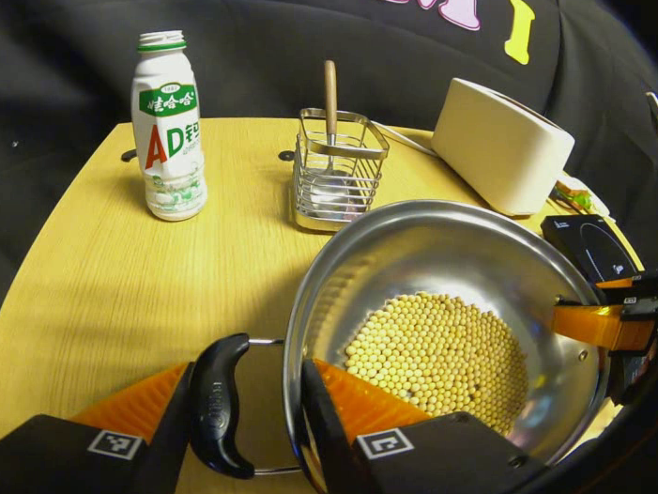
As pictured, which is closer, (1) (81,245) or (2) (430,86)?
(1) (81,245)

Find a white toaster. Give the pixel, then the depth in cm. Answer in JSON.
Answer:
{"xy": [498, 142], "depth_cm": 35.9}

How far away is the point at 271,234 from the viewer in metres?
0.273

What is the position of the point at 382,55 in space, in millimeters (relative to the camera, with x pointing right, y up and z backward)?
(149, 466, -540)

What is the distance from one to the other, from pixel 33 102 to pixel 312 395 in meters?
0.634

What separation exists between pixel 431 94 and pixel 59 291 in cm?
83.3

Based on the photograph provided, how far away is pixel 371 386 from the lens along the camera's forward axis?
12.1 centimetres

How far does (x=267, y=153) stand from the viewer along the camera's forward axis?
15.40 inches

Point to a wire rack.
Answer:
[335,171]

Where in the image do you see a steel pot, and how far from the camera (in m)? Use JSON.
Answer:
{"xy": [448, 251], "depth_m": 0.241}

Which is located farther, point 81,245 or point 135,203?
point 135,203

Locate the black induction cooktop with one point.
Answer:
(589, 246)

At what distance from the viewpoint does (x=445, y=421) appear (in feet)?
0.263

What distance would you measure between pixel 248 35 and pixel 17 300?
581 mm

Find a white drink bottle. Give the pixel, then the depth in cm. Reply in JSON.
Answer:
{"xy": [167, 128], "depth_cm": 18.5}

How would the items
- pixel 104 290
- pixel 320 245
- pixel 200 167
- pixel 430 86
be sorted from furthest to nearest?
pixel 430 86
pixel 320 245
pixel 200 167
pixel 104 290

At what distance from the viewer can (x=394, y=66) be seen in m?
0.567

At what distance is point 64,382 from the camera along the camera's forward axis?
0.381 feet

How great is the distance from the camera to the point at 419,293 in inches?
9.48

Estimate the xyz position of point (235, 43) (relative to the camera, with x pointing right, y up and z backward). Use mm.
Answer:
(-146, 424, -420)

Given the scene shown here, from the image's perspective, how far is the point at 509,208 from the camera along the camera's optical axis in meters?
0.380

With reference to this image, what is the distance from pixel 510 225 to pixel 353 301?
0.518ft
